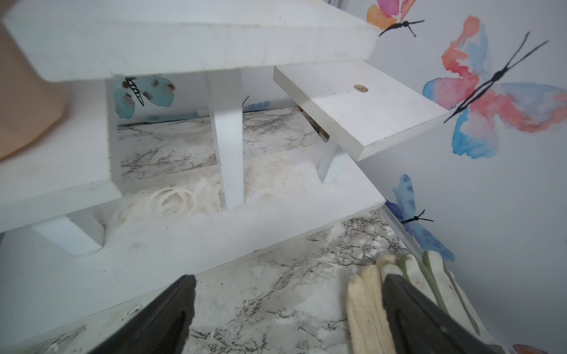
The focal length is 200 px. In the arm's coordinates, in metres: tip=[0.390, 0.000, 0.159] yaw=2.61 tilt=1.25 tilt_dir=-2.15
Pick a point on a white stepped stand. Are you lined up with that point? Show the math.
White stepped stand: pixel (215, 232)
Where the gripper would land if lowered vertically: (263, 340)
Error right in the image ≈ -0.069 m
Error up in the image ≈ 0.096 m
Image right, in the arm's axes = (cos(yaw), sin(yaw)) = (cos(2.61), sin(2.61)) = (-0.862, 0.507)
Image up, in the arm's axes = (-sin(yaw), cos(yaw)) = (-0.507, -0.862)
Move = error right * image right + error up * image up = -0.069 * (-0.862, 0.507) + 0.096 * (-0.507, -0.862) = (0.011, -0.118) m
Goal = tip + move = (0.390, 0.000) + (0.011, -0.118) = (0.401, -0.118) m
Distance to move = sqrt(0.011^2 + (-0.118)^2) = 0.119 m
Lined up (within 0.02 m)? 0.119 >= 0.02, so no
